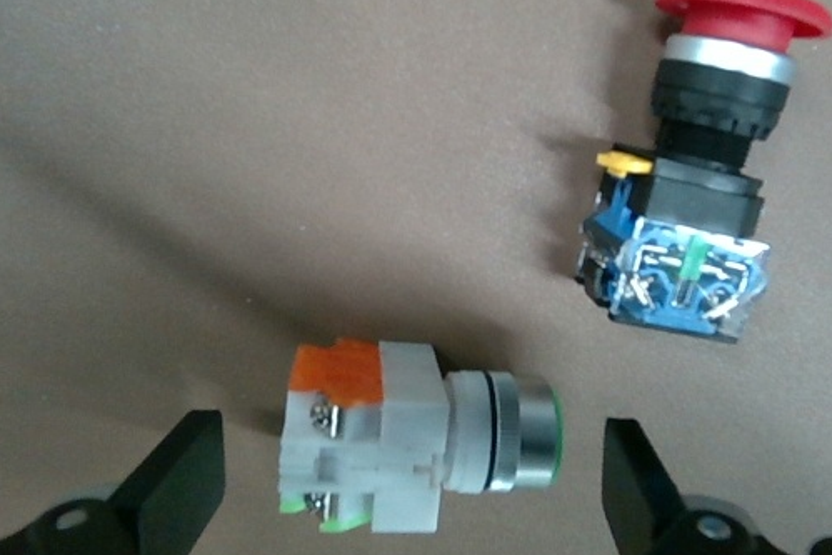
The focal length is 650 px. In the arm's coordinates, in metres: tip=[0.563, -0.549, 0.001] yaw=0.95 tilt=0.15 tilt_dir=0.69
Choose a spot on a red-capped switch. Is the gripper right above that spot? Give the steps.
Red-capped switch: at (701, 195)
Spot straight below the gripper: (414, 454)
Offset right in the picture ≈ 0.062 m
Offset up in the picture ≈ 0.068 m
Picture right, in the arm's axes = (cos(yaw), sin(yaw)) = (cos(0.95), sin(0.95)) = (0.582, 0.813)
Picture up, in the arm's axes = (-sin(yaw), cos(yaw)) = (-0.813, 0.582)
Move = offset right × picture right + offset up × picture up = 0.062 × (0.582, 0.813) + 0.068 × (-0.813, 0.582) = (-0.019, 0.090) m
New position = tip + move = (0.563, -0.549) + (-0.019, 0.090) = (0.544, -0.459) m
Length of the move = √((-0.019)² + 0.090²) = 0.092 m
Lined up (within 0.02 m)? 0.092 ≥ 0.02, so no
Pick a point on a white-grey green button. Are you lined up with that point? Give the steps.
White-grey green button: at (409, 440)
Spot straight below the gripper: (414, 454)
Offset right in the picture ≈ -0.003 m
Offset up in the picture ≈ 0.019 m
Picture right, in the arm's axes = (cos(yaw), sin(yaw)) = (cos(0.95), sin(0.95)) = (0.582, 0.813)
Picture up, in the arm's axes = (-sin(yaw), cos(yaw)) = (-0.813, 0.582)
Move = offset right × picture right + offset up × picture up = -0.003 × (0.582, 0.813) + 0.019 × (-0.813, 0.582) = (-0.017, 0.009) m
New position = tip + move = (0.563, -0.549) + (-0.017, 0.009) = (0.546, -0.540) m
Length of the move = √((-0.017)² + 0.009²) = 0.019 m
Lined up (within 0.02 m)? 0.019 < 0.02, so yes
